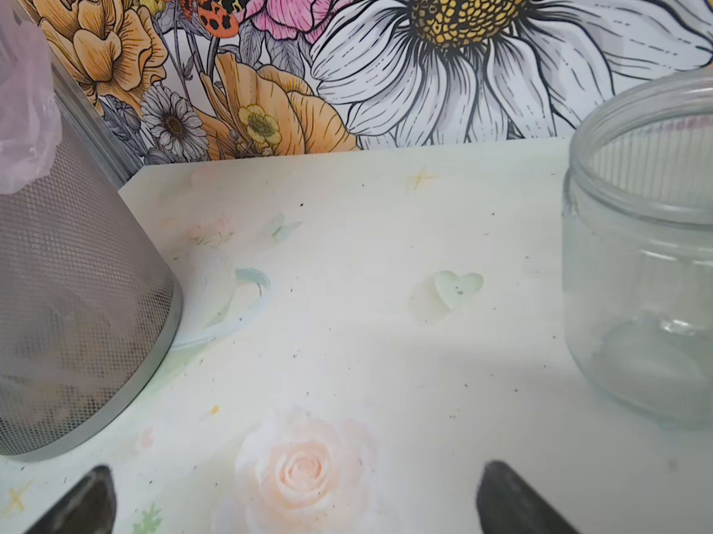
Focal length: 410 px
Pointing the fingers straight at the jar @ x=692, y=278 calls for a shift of 0.12 meters to the right and 0.02 meters up.
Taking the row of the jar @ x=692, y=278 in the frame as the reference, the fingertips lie below it.
